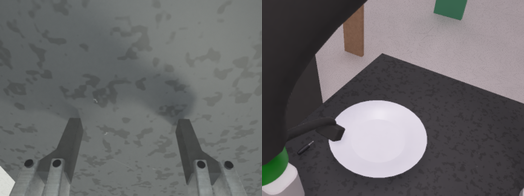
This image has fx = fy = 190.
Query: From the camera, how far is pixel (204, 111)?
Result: It's about 13.5 centimeters away.
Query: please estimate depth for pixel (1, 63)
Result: Roughly 11.2 centimeters.
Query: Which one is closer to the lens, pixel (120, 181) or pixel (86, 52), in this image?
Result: Pixel (86, 52).
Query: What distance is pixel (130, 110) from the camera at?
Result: 13.6 centimeters or so.
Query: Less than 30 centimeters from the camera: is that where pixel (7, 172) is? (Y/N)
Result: Y
